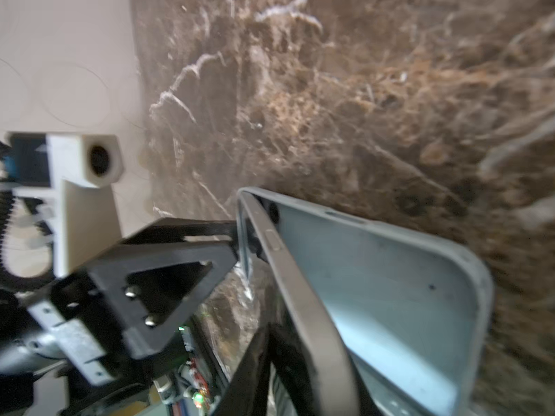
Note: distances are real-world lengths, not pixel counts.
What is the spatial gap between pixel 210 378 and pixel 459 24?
0.424 m

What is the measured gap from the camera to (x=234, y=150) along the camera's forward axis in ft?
0.627

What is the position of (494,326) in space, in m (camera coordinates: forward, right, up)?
(0.067, 0.068, -0.035)

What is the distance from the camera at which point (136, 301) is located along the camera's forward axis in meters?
0.147

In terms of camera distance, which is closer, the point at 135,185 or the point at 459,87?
the point at 459,87

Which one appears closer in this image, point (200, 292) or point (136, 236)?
point (200, 292)

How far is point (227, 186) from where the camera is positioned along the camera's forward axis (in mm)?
215

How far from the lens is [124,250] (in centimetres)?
15.2

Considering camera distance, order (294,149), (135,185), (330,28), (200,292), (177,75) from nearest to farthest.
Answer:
(330,28)
(294,149)
(200,292)
(177,75)
(135,185)

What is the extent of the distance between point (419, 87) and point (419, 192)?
3.4cm

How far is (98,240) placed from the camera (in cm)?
17.8

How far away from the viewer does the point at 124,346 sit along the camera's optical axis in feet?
0.507

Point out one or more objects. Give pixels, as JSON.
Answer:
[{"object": "phone case", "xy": [396, 288]}]

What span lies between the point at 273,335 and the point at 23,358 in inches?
8.12

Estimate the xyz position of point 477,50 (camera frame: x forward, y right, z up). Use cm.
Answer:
(6.1, 5.7, 4.2)

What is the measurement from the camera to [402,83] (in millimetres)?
79

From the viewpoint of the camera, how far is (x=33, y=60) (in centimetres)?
43.1

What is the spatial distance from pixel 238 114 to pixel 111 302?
13.9 centimetres
